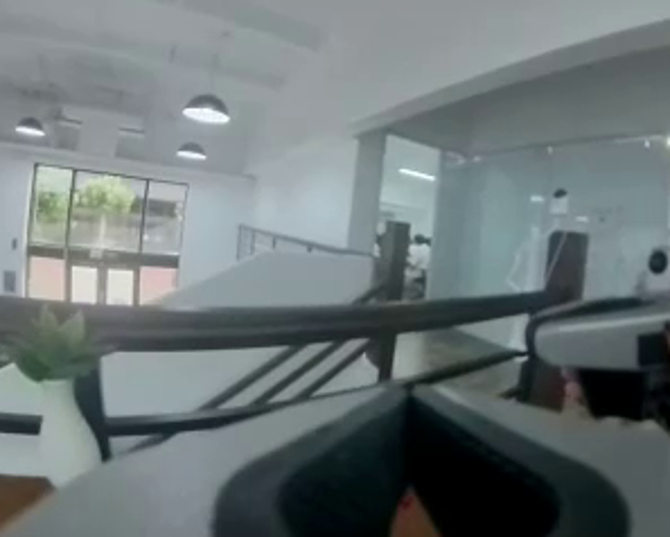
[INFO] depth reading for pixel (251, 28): 3.70 m.
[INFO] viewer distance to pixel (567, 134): 2.97 m.
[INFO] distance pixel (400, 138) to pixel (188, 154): 4.05 m.
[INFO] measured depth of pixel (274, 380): 2.42 m.
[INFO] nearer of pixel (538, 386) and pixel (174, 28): Pixel (538, 386).
